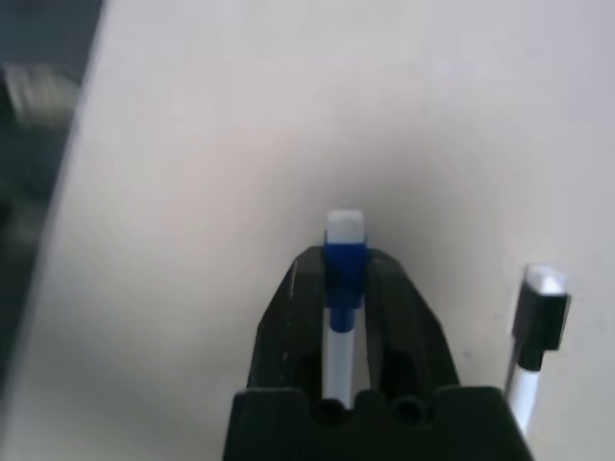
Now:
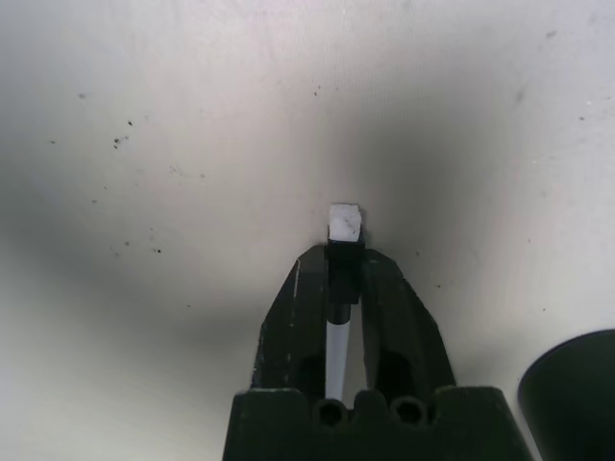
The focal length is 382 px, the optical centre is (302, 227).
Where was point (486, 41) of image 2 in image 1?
[600, 154]
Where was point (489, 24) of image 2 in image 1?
[600, 144]
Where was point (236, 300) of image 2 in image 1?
hidden
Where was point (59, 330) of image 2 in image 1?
hidden
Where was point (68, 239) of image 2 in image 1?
hidden
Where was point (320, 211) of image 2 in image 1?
[488, 282]
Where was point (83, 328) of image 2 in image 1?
hidden
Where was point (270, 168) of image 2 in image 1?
[450, 255]
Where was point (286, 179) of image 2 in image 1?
[462, 261]
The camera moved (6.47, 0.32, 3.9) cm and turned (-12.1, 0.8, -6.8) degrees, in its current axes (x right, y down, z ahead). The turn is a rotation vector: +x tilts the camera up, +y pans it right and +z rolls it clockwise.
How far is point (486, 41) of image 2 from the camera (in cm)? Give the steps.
Match in image 1: (600, 154)
Lens distortion: small
Without the rotation = (600, 154) rotated by (12.1, -0.8, 6.8) degrees = (619, 105)
Parallax in x = 619 - 486 = 133 px
Pixels from centre = 619 - 302 = 317 px
Depth = (focal length * move right - pixels from centre * move ahead) / parallax = (382 * 6.47 - 317 * 3.9) / 133 = (2471.54 - 1236.3) / 133 = 1235.24 / 133 = 9.3 cm
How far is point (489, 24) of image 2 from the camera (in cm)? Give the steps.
Match in image 1: (600, 144)
Lens distortion: small
Without the rotation = (600, 144) rotated by (12.1, -0.8, 6.8) degrees = (622, 95)
Parallax in x = 622 - 489 = 133 px
Pixels from centre = 622 - 302 = 320 px
Depth = (focal length * move right - pixels from centre * move ahead) / parallax = (382 * 6.47 - 320 * 3.9) / 133 = (2471.54 - 1248) / 133 = 1223.54 / 133 = 9.2 cm
